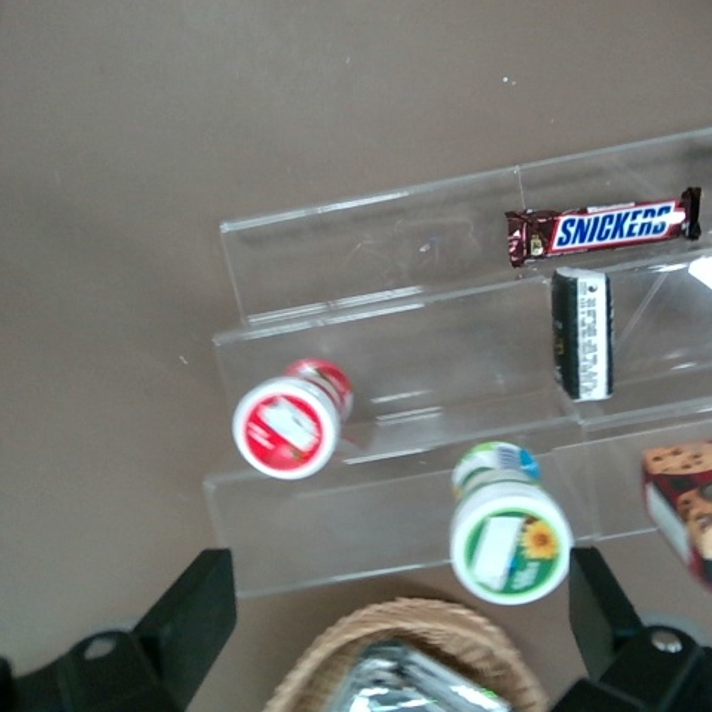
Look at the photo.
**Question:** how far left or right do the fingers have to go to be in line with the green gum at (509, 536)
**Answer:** right: 4.0 centimeters

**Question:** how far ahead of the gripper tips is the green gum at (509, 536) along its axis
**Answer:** 9.9 centimeters

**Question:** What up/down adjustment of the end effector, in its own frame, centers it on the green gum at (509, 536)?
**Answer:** down: 4.1 centimeters

